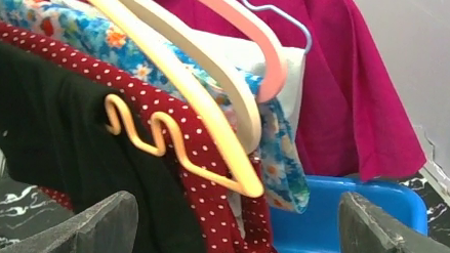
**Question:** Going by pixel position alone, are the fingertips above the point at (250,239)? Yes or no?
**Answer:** Yes.

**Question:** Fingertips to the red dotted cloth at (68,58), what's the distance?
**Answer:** Something like 22.6 cm.

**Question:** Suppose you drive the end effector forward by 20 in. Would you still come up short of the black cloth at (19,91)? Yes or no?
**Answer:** no

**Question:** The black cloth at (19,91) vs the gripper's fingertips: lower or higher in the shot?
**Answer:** In the shot, the black cloth at (19,91) appears higher than the gripper's fingertips.

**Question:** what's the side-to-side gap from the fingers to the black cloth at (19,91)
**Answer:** 17.5 cm to the left to line up with the black cloth at (19,91).

